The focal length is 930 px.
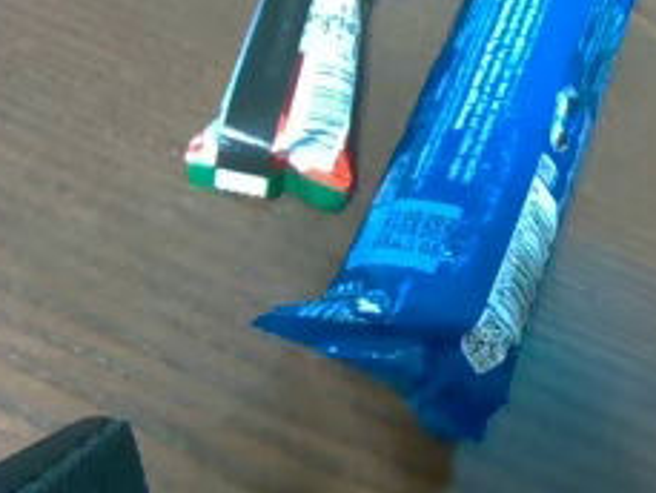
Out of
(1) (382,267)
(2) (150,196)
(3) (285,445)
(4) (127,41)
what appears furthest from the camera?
(4) (127,41)

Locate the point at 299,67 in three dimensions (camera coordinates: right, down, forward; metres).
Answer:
(-0.007, -0.046, 0.242)

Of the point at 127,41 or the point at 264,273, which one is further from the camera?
the point at 127,41

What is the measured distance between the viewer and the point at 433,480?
21.4 cm

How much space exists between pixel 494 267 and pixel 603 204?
0.253ft

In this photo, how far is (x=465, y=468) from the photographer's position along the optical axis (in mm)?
216

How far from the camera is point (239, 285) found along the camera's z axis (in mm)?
232

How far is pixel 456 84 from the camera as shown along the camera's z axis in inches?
8.59

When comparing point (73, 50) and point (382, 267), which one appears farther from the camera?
point (73, 50)

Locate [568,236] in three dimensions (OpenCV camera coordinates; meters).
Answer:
(0.065, -0.002, 0.249)

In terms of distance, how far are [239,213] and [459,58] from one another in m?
0.066

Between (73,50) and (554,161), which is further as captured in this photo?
(73,50)

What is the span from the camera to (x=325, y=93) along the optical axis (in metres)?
0.239

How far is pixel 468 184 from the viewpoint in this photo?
199 mm

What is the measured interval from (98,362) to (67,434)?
12.4 cm

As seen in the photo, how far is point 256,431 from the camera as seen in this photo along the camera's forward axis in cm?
21.5

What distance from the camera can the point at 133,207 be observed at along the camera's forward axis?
0.238 metres

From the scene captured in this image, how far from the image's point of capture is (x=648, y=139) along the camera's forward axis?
27.0 cm

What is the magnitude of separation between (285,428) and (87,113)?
9.4cm

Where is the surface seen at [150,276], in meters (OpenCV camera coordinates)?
(-0.038, 0.006, 0.230)

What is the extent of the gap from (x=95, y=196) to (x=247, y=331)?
4.9cm

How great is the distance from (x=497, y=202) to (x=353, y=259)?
0.032 metres

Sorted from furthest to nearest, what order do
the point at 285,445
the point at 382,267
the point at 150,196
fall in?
the point at 150,196 → the point at 285,445 → the point at 382,267
